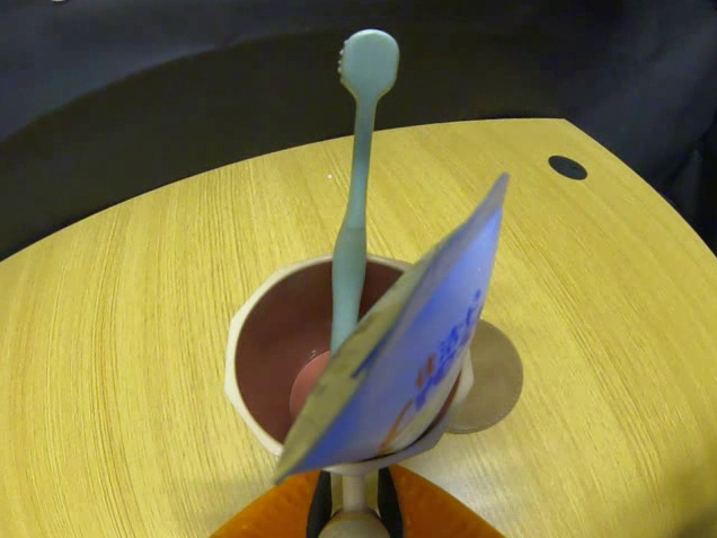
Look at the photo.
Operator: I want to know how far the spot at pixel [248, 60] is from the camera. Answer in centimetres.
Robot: about 30.8 centimetres
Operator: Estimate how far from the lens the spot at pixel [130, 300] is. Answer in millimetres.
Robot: about 327 millimetres
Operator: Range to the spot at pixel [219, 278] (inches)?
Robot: about 13.3 inches
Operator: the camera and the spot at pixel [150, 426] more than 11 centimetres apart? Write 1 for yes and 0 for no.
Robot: 1
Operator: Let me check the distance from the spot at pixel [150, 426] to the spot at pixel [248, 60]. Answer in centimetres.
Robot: about 41.1 centimetres
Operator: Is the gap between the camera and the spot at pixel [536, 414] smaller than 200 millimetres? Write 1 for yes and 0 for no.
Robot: 0
